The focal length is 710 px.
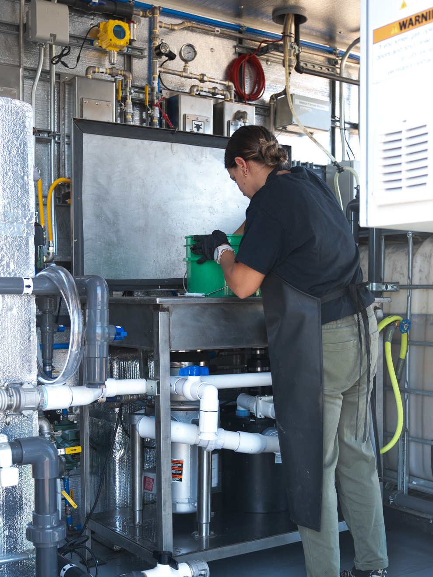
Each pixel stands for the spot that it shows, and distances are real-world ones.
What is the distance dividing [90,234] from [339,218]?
117cm

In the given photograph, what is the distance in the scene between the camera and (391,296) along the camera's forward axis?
9.88 feet

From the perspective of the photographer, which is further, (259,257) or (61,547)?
(61,547)

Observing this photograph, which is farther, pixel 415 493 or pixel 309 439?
pixel 415 493

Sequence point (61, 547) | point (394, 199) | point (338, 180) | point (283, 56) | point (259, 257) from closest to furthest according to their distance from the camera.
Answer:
point (394, 199)
point (259, 257)
point (61, 547)
point (338, 180)
point (283, 56)

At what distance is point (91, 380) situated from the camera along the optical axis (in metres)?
2.06

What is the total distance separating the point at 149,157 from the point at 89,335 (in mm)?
1347

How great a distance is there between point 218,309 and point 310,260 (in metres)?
0.39

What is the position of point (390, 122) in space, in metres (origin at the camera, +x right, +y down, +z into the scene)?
(0.25, -0.23, 1.02)

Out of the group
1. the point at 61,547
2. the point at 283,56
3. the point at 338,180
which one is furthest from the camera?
the point at 283,56

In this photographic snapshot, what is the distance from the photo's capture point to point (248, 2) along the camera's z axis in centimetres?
384

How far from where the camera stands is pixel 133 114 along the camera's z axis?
3.70 metres

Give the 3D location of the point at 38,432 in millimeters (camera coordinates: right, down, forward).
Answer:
(-551, 447, 2178)

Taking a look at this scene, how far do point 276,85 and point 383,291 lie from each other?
1.84 metres

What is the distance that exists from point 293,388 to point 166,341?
0.42 meters

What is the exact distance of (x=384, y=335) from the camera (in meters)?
2.88

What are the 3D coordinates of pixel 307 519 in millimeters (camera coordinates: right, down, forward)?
(274, 700, 2109)

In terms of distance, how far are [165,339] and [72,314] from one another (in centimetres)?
35

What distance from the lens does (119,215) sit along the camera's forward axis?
3.06 meters

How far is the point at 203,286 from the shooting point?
2.56 meters

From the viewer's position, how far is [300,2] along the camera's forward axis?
3.86 meters

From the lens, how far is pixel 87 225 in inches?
117

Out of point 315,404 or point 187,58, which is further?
point 187,58
